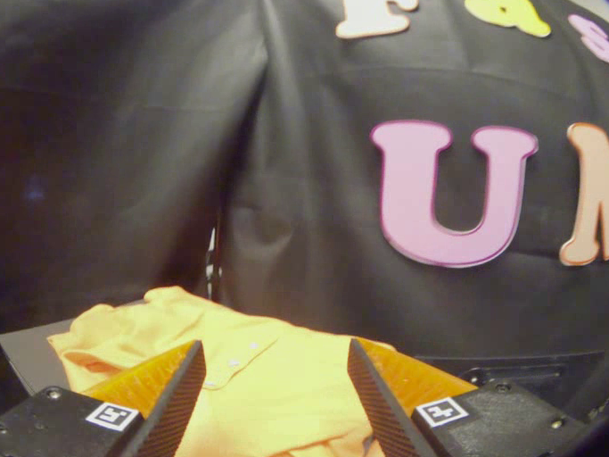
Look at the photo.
Which of the point at [234, 87] and the point at [484, 69] is the camera farther from?
The point at [234, 87].

What's the distance from my viewpoint to the point at [234, 102]? Write numbers in words.
Fifty-five centimetres.

distance camera the point at [400, 220]
Write numbers in words.
Fifty-four centimetres.

